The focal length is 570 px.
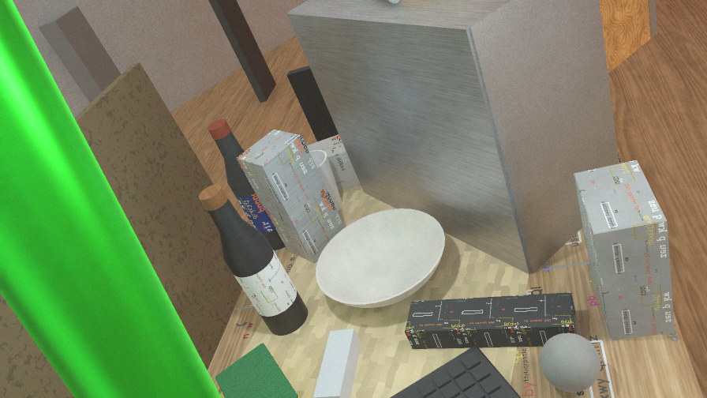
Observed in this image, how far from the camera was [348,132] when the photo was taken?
89.7 cm

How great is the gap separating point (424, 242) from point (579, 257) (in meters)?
0.206

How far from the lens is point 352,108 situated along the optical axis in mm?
836

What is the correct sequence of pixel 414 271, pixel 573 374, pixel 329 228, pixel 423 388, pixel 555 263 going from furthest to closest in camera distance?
pixel 329 228
pixel 414 271
pixel 555 263
pixel 423 388
pixel 573 374

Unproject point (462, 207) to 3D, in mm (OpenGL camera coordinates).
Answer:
(143, -11, -750)

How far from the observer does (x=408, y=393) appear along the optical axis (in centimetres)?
62.2

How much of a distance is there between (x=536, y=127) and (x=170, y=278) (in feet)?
2.449

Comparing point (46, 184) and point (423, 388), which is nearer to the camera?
point (46, 184)

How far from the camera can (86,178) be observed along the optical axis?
0.291 m

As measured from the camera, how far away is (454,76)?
1.962 feet

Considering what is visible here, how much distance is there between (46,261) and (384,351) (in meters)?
0.488

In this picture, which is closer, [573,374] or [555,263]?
[573,374]

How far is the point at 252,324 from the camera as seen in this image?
829 mm

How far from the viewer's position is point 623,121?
6.912 ft

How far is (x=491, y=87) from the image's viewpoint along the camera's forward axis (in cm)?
57.7

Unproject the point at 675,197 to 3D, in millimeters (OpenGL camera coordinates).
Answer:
(967, 6, -1724)

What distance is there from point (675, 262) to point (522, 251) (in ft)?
3.520

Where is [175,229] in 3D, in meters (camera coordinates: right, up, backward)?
(-0.349, -0.060, -1.125)

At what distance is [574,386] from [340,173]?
0.561 meters

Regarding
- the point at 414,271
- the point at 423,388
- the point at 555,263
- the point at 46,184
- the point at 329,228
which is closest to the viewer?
the point at 46,184

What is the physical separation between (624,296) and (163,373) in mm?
442

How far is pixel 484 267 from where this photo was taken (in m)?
0.754
